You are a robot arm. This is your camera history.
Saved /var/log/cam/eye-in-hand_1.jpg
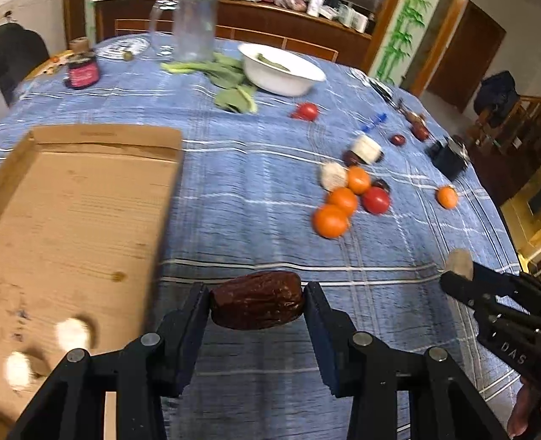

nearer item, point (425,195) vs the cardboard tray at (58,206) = cardboard tray at (58,206)
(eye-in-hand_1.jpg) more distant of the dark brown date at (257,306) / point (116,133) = point (116,133)
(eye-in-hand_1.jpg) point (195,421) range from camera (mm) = 129
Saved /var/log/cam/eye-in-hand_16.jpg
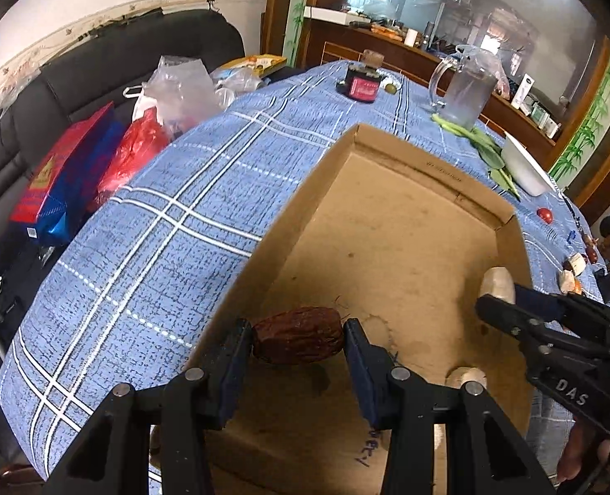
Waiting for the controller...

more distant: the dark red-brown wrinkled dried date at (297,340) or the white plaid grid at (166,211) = white plaid grid
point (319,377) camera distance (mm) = 128
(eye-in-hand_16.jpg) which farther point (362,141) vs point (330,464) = point (362,141)
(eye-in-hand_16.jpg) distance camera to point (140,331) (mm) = 123
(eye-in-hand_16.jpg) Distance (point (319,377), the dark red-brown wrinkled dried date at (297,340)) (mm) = 43
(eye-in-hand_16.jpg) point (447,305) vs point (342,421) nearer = point (342,421)
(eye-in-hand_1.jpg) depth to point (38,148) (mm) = 215
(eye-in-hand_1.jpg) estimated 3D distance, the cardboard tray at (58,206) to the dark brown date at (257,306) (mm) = 222
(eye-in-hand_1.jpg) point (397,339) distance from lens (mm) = 198
